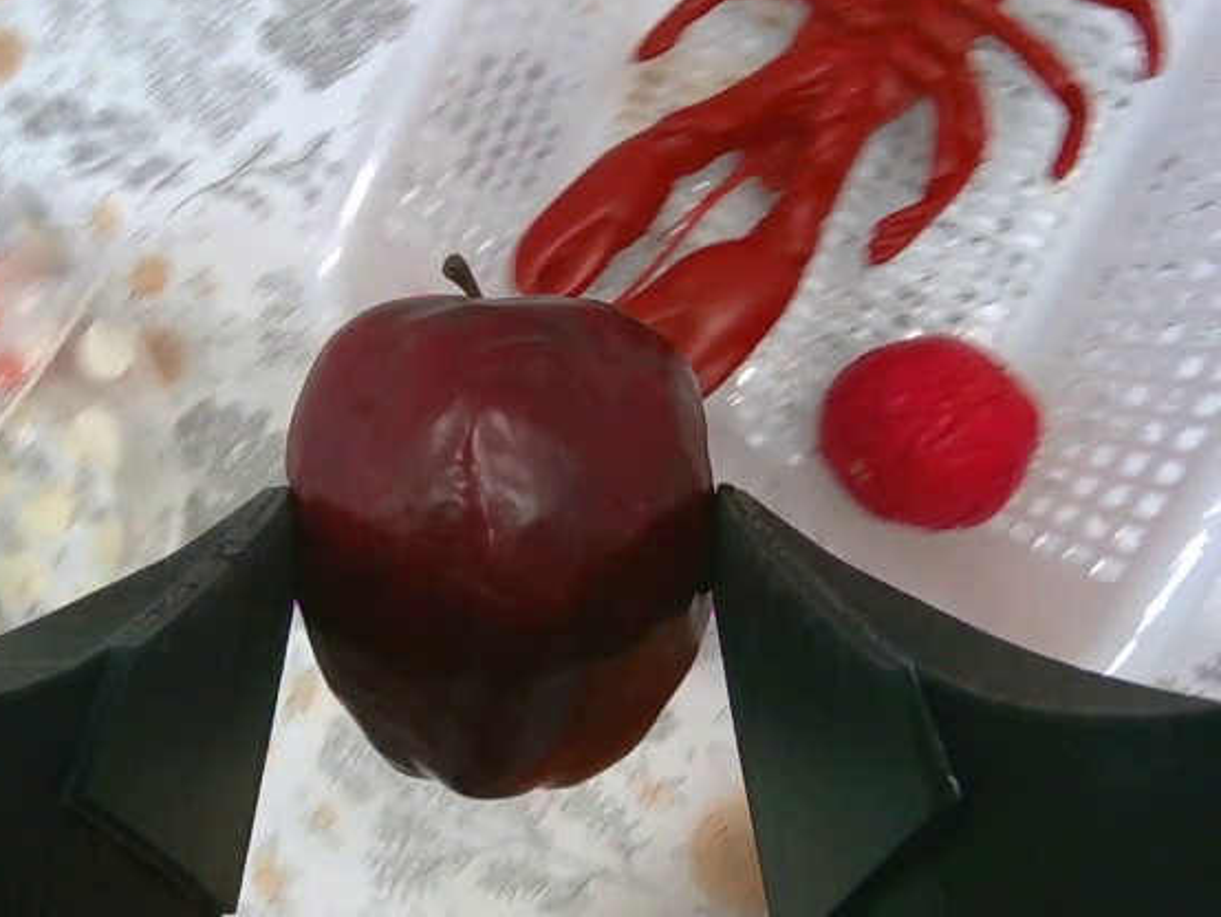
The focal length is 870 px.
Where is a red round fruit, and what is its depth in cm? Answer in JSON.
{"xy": [928, 430], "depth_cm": 26.2}
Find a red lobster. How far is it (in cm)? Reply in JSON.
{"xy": [900, 14], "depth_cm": 28.8}
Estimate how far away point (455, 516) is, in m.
0.122
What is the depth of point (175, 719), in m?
0.093
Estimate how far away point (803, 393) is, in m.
0.335
